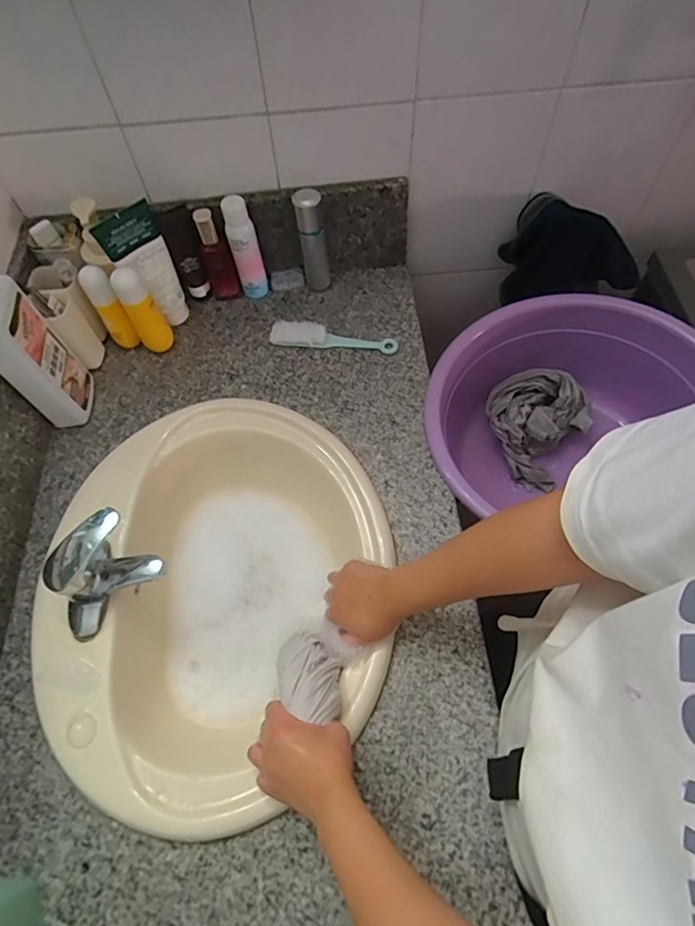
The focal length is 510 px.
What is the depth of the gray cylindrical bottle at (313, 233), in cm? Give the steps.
Opposite edges: (305, 188), (318, 291)
Physical size parallel to the image plane ≈ 16.9 cm
Apparent size = √((318 - 305)² + (291 - 188)²) = 104 px
Distance from the camera = focal length · physical size / apparent size = 510 · 16.9 / 104 = 82.9 cm
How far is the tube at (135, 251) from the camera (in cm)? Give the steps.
Opposite edges: (114, 213), (184, 323)
Physical size parallel to the image plane ≈ 20.5 cm
Apparent size = √((184 - 114)² + (323 - 213)²) = 130 px
Distance from the camera = focal length · physical size / apparent size = 510 · 20.5 / 130 = 80.4 cm
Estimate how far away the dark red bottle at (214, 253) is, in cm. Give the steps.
Opposite edges: (202, 207), (230, 299)
Physical size parallel to the image plane ≈ 15.6 cm
Apparent size = √((230 - 202)² + (299 - 207)²) = 96 px
Distance from the camera = focal length · physical size / apparent size = 510 · 15.6 / 96 = 82.9 cm
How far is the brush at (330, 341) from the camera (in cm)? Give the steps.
Opposite edges: (270, 332), (397, 342)
Physical size parallel to the image plane ≈ 20.8 cm
Apparent size = √((397 - 270)² + (342 - 332)²) = 127 px
Distance from the camera = focal length · physical size / apparent size = 510 · 20.8 / 127 = 83.5 cm
